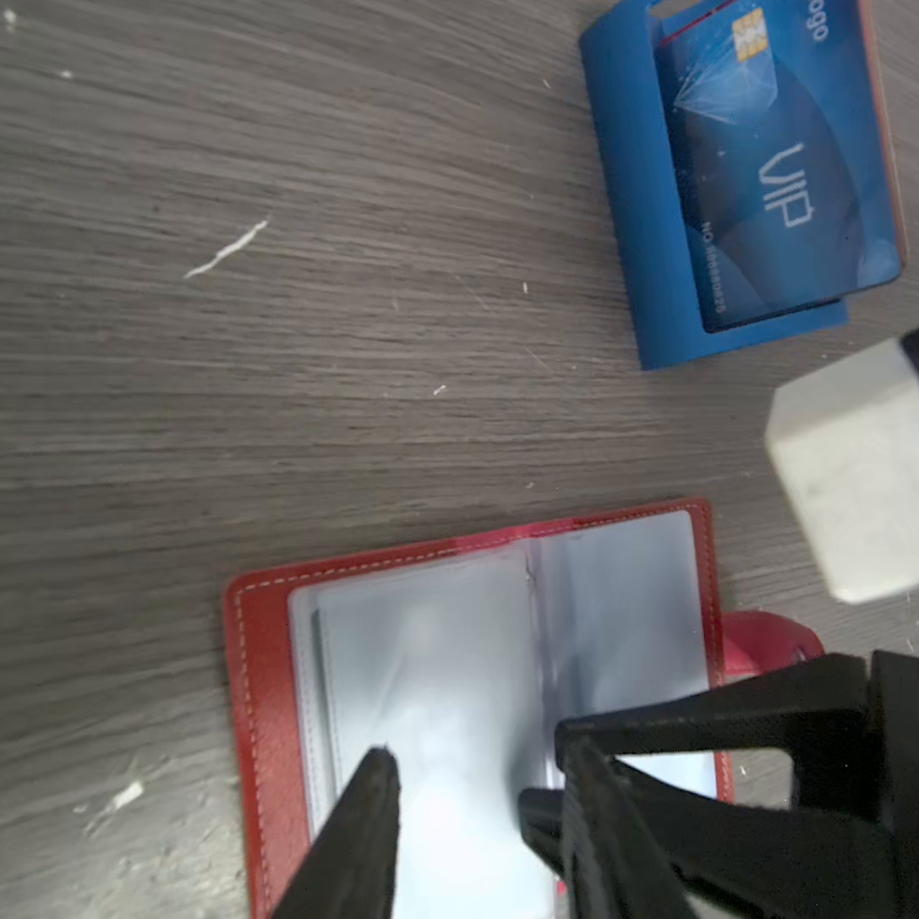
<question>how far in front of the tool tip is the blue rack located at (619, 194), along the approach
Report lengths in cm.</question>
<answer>approximately 13.9cm</answer>
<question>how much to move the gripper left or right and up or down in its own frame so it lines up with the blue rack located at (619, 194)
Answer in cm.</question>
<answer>right: 5.1cm and up: 7.9cm</answer>
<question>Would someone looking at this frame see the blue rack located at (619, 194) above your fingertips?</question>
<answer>yes</answer>
